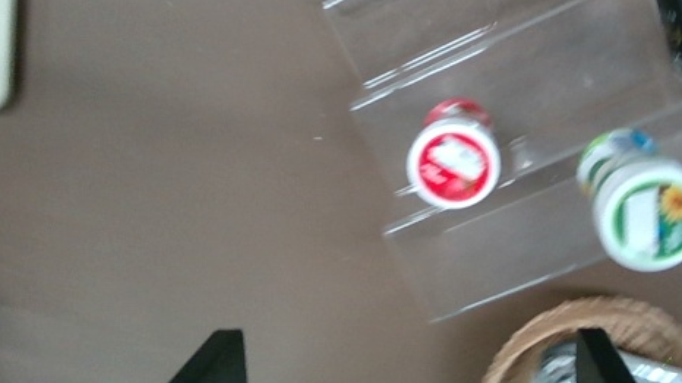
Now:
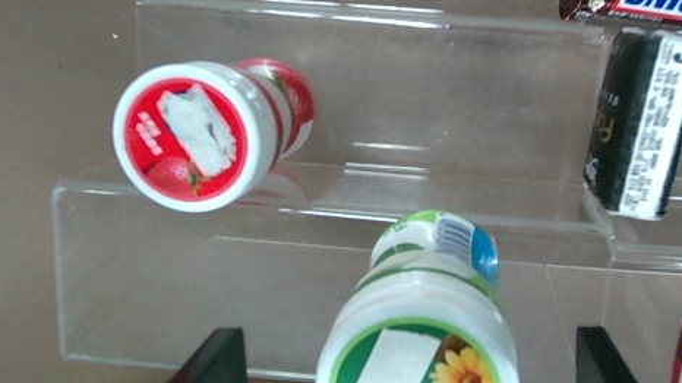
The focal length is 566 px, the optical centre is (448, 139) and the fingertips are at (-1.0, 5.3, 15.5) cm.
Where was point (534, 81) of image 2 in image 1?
[611, 24]
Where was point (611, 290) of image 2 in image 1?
out of view
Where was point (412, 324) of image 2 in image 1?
[637, 189]
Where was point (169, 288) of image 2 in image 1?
[471, 256]
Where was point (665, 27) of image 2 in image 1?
out of view
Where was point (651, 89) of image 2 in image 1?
out of view
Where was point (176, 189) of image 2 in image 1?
[461, 196]
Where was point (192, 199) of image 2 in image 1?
[473, 196]
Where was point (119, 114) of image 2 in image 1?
[413, 172]
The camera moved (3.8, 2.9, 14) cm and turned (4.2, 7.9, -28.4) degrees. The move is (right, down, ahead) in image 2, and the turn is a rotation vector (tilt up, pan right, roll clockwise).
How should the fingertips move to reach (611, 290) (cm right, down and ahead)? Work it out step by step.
Match in image 1: out of view, so can't triangulate
Depth ≈ 23.7 cm
Right of the camera = (x - centre x) × depth / focal length = (611 - 448) × 23.7 / 566 = 6.8 cm
Down from the camera = (y - centre y) × depth / focal length = (290 - 139) × 23.7 / 566 = 6.3 cm
From the fingertips = (right, down, depth) - fingertips = (6.8, 6.3, 23.7) - (-1.0, 5.3, 15.5) = (7.8, 1.0, 8.2) cm
Is that point where the fingertips would close? no
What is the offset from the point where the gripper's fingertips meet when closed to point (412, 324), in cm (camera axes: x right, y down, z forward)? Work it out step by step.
Match in image 1: (637, 189)
Lens distortion: small
Without the rotation = (637, 189) rotated by (-4.2, -7.9, 28.4) degrees = (504, 291)
Disparity in x = 504 - 412 = 92 px
Pixels from centre = 504 - 448 = 56 px
Depth = (focal length × move right - pixels from centre × move ahead) / disparity = (566 × 3.8 - 56 × 14) / 92 = (2150.8 - 784) / 92 = 1366.8 / 92 = 14.9 cm
Right of the camera = (x - centre x) × depth / focal length = (412 - 448) × 14.9 / 566 = -0.9 cm
Down from the camera = (y - centre y) × depth / focal length = (324 - 139) × 14.9 / 566 = 4.9 cm
From the fingertips = (right, down, depth) - fingertips = (-0.9, 4.9, 14.9) - (-1.0, 5.3, 15.5) = (0.1, -0.4, -0.6) cm
Is that point where the fingertips would close? yes
